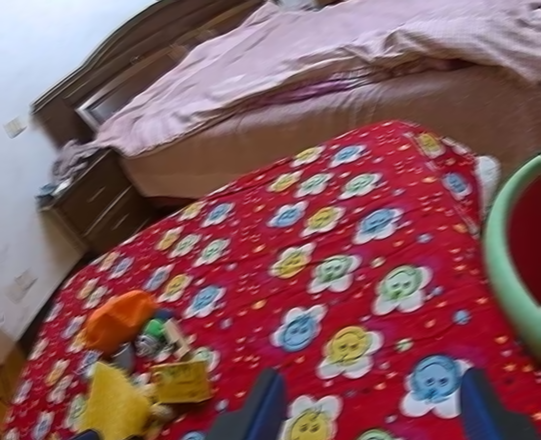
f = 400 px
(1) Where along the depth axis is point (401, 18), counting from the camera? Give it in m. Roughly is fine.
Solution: 1.15 meters or so.
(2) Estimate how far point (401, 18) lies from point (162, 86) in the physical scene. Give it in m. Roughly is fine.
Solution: Just about 1.47 meters.
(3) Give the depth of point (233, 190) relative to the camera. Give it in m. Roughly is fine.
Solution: 0.50 meters.
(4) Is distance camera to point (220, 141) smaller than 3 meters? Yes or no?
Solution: yes
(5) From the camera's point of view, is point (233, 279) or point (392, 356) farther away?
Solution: Point (233, 279) is the more distant one.
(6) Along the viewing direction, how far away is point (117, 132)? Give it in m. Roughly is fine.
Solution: Roughly 2.00 meters.
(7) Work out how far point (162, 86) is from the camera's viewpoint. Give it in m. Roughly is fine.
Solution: I'd say 2.19 meters.
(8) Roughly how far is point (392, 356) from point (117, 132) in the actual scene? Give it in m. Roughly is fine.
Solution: 2.07 meters or so.
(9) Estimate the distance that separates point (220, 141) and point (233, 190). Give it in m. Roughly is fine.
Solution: About 0.90 meters apart.
